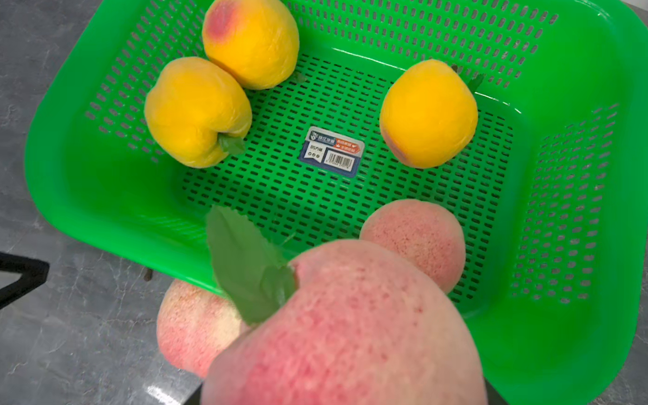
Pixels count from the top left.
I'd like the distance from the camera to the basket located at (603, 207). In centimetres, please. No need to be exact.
The basket located at (603, 207) sits about 18 centimetres away.

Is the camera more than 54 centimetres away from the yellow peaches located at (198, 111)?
no

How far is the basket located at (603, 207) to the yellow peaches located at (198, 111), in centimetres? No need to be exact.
My estimate is 28 centimetres.

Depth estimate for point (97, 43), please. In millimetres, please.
Maybe 235 millimetres.

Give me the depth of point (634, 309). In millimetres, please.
It's 157 millimetres away.

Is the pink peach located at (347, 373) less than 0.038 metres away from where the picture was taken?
no

